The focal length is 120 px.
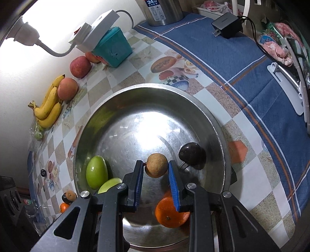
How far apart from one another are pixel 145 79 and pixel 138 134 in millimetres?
105

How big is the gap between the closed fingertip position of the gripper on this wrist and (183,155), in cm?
3.4

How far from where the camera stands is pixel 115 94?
6.88 inches

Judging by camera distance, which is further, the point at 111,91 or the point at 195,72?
the point at 111,91

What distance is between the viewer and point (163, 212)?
10.8 centimetres

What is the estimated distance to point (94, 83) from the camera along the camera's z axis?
26.8 cm

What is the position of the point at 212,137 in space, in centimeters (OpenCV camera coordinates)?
(6.3, 0.5, 11.8)

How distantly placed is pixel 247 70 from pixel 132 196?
0.807ft

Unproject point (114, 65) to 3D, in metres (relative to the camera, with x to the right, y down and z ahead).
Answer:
(-0.098, -0.167, 0.244)

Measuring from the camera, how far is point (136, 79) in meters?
0.21

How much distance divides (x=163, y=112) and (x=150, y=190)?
11.2 centimetres

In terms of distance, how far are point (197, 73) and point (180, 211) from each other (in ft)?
0.63

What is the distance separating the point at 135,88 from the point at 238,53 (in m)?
0.22

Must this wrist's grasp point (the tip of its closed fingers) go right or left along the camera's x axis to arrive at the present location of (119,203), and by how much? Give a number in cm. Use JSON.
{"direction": "left", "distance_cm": 2.3}

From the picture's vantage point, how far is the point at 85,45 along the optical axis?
0.16 m

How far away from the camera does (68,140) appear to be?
0.25 meters

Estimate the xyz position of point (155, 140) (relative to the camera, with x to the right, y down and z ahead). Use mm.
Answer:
(1, 9, 169)

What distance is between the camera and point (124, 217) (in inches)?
5.95

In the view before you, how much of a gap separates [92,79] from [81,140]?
0.20 metres

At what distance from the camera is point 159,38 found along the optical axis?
23.4 centimetres

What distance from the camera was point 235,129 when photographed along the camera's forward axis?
131 millimetres

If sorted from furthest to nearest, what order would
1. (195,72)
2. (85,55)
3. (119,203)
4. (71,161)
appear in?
(85,55), (71,161), (195,72), (119,203)

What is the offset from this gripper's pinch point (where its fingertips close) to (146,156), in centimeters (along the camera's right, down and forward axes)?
(-1.2, -0.4, 3.8)

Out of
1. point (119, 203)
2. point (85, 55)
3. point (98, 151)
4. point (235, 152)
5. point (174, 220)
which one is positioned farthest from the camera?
point (85, 55)

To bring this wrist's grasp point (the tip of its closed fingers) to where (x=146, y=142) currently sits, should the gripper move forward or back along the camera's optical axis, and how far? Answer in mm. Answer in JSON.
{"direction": "forward", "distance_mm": 44}

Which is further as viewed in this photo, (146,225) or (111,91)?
(111,91)

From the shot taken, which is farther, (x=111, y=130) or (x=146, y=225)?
(x=111, y=130)
